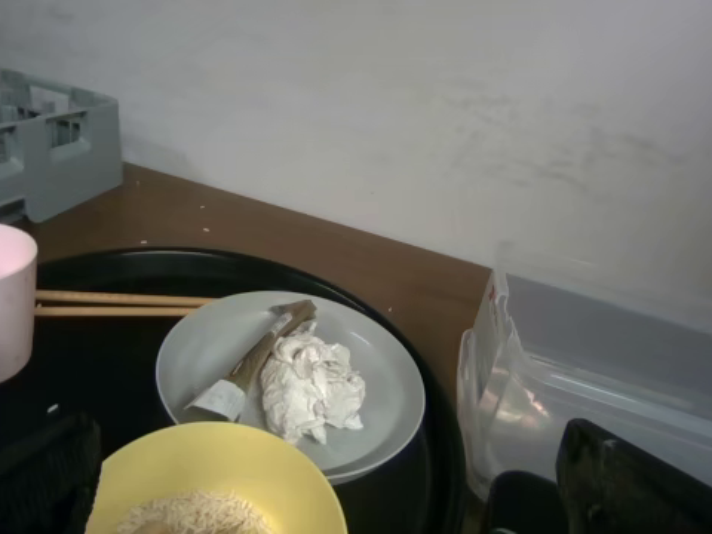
### What's the depth to the spot at pixel (647, 462)?
75 mm

### What's the depth to the spot at pixel (364, 479)?
293 mm

### What's the depth to the spot at pixel (205, 462)?
237 mm

### What's the depth to the spot at pixel (359, 77)?
565 mm

### What's the depth to the spot at pixel (457, 282)?
572 mm

### What's the depth to the spot at pixel (702, 422)?
257 mm

### Along the viewing direction, how far away is the spot at pixel (338, 491)?
282 mm

